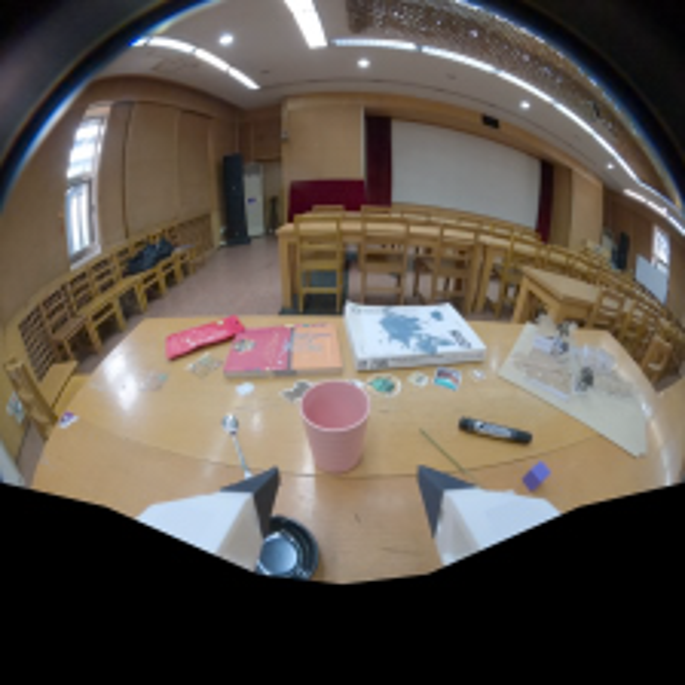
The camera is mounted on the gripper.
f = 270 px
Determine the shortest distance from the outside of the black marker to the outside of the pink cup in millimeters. approximately 151 millimetres
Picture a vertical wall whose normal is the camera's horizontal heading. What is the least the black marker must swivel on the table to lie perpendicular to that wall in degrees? approximately 66°
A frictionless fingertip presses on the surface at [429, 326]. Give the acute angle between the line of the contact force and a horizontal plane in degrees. approximately 89°
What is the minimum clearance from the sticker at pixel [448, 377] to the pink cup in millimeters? approximately 193 millimetres
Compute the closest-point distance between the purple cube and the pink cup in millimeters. approximately 231 millimetres
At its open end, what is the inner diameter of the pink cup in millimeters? approximately 73 millimetres
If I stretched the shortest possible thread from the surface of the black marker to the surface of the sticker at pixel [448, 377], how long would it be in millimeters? approximately 94 millimetres
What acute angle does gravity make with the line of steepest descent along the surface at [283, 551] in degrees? approximately 89°
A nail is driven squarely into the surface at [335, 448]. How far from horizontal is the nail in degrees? approximately 4°
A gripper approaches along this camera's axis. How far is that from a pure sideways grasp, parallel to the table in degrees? approximately 33°
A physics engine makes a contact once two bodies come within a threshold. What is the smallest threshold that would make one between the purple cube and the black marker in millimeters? approximately 64 millimetres
